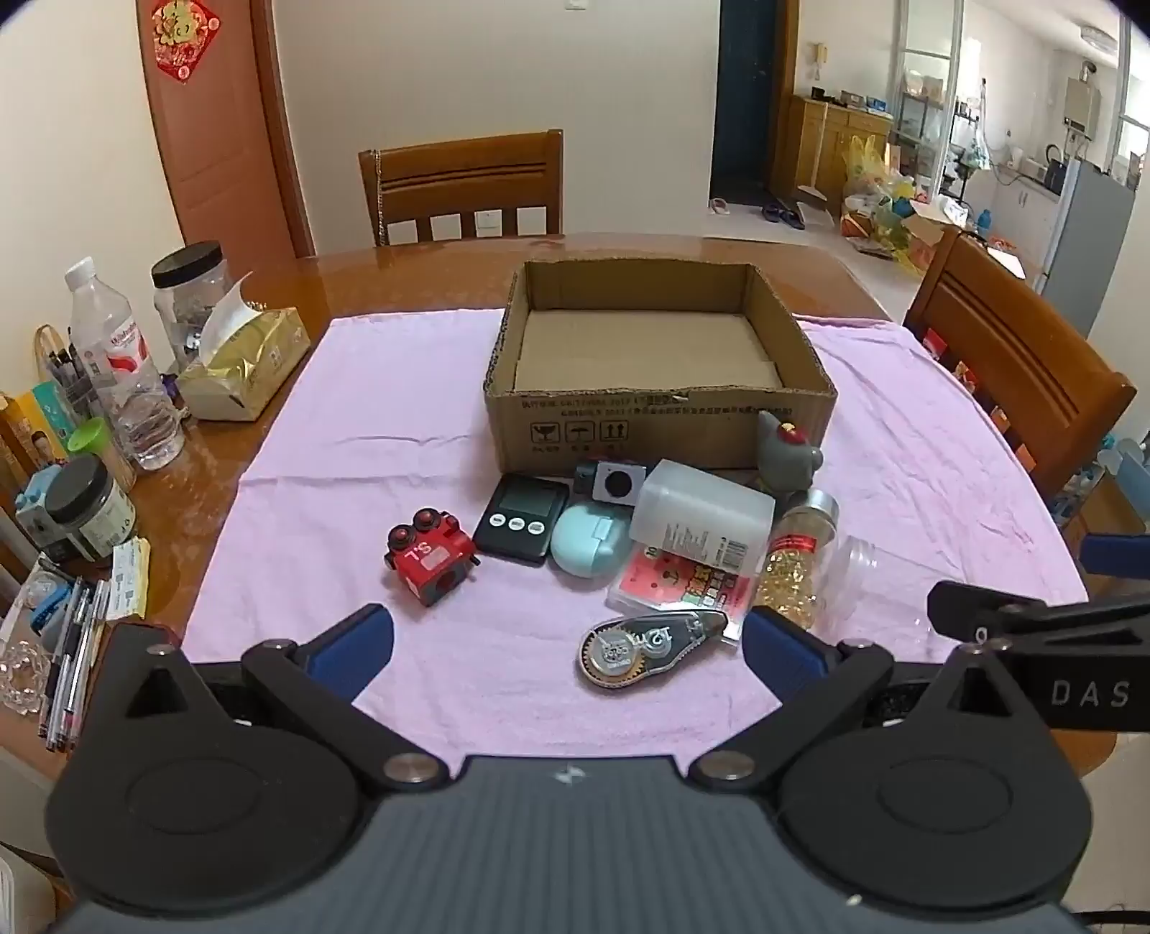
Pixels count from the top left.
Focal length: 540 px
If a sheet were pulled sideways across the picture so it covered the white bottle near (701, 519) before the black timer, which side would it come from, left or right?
Right.
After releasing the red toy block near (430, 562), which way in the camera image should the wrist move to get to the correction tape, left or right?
Right.
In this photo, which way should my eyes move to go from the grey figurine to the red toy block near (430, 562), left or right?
Left.
